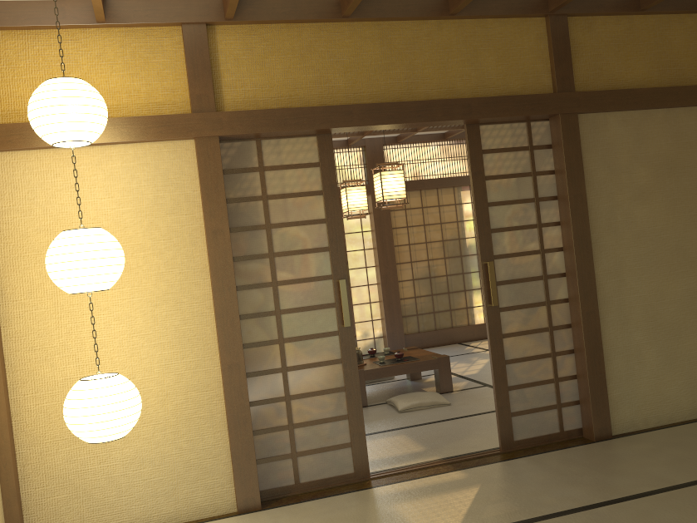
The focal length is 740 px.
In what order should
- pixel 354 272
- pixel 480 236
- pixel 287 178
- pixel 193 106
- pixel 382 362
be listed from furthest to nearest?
1. pixel 354 272
2. pixel 382 362
3. pixel 480 236
4. pixel 287 178
5. pixel 193 106

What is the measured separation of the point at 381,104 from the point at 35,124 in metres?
2.06

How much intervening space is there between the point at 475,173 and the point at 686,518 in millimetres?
2460

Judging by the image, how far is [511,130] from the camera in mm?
5054

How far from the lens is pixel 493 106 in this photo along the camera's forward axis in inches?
189

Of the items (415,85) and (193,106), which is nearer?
(193,106)

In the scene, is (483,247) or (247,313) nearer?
(247,313)

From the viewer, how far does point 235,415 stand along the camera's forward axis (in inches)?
172

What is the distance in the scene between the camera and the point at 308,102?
4.56 metres

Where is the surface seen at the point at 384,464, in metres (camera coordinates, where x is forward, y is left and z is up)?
(4.98, -0.24, -1.37)

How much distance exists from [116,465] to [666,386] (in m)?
3.72

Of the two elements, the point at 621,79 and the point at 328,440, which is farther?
the point at 621,79

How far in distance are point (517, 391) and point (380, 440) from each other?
119cm

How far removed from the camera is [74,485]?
4180 mm

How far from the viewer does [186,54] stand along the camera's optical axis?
4.33 meters

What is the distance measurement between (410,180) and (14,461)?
7.26 m

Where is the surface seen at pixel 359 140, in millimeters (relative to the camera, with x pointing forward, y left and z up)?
(9658, -142, 1590)

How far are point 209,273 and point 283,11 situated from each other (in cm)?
164

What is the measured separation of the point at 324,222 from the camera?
15.4 ft

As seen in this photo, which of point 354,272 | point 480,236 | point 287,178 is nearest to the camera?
point 287,178

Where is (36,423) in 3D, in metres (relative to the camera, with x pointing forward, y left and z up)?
(4.13, 1.74, -0.90)

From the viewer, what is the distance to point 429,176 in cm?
1047

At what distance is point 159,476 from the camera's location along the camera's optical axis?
4.30 metres
